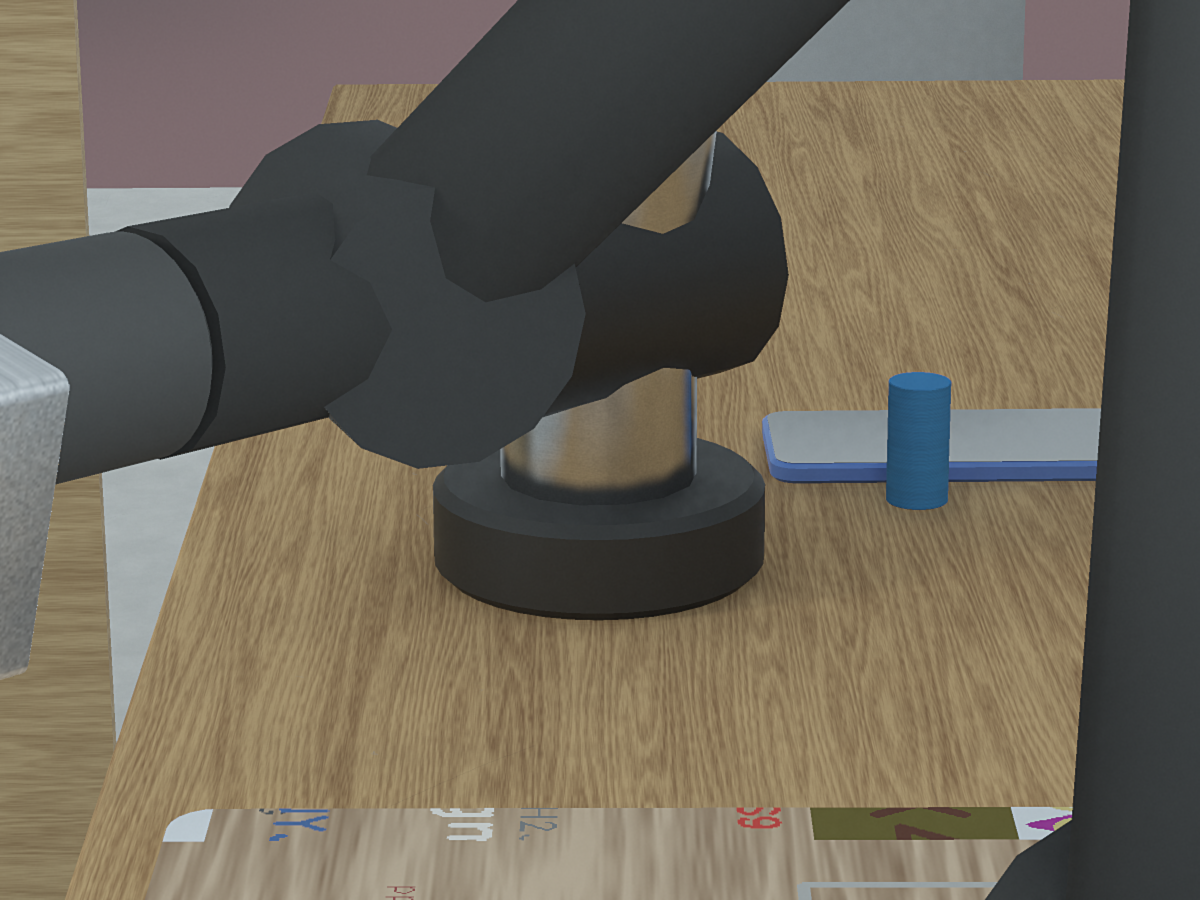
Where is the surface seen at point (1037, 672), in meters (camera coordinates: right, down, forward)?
(0.146, 0.074, 1.119)

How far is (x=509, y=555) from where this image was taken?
45.88 inches

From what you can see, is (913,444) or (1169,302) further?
(913,444)

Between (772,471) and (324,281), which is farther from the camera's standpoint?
(772,471)

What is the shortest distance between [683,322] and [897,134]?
762 millimetres

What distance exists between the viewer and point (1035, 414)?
4.478 feet

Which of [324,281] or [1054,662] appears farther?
[1054,662]

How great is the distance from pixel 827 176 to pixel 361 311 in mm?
1161

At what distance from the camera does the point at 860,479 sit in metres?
1.31

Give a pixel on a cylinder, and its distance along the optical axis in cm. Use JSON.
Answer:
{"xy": [918, 440], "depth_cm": 126.9}

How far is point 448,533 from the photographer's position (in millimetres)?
1188

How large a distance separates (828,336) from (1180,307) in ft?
3.02

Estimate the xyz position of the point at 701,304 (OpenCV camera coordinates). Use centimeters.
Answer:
(3.5, -5.0, 116.1)

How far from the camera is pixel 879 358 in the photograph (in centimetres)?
147.2

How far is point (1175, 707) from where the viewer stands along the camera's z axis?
1.983 feet

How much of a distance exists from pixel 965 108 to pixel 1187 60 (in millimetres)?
1399

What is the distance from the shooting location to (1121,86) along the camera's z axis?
201.8 cm

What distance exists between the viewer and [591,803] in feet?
3.35
